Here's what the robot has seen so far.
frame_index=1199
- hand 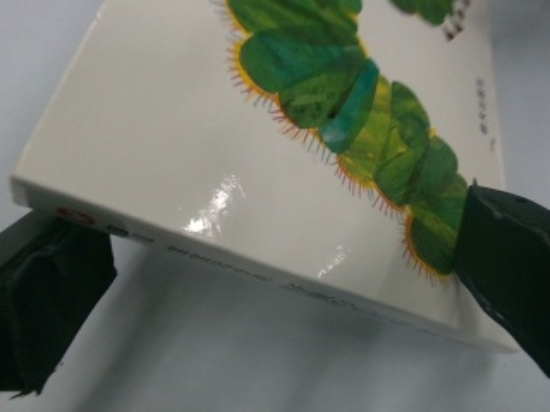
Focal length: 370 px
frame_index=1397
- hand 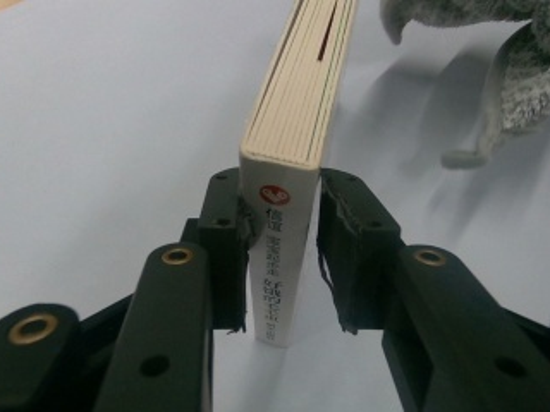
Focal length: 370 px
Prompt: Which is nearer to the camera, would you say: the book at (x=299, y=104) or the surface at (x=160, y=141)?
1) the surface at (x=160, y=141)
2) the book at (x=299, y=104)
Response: 2

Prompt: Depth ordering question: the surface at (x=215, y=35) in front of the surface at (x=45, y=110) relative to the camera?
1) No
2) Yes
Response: 1

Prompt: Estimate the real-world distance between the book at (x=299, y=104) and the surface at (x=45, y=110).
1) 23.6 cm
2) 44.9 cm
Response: 1

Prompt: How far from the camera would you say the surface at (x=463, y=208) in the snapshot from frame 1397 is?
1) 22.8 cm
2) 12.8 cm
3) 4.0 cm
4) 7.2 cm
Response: 1

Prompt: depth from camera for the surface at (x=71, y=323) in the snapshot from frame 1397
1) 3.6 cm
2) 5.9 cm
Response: 2

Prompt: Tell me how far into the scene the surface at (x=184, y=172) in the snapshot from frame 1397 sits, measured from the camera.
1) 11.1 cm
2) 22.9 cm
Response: 2

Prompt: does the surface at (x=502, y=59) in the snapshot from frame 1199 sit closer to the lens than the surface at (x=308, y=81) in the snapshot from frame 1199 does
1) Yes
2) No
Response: 2

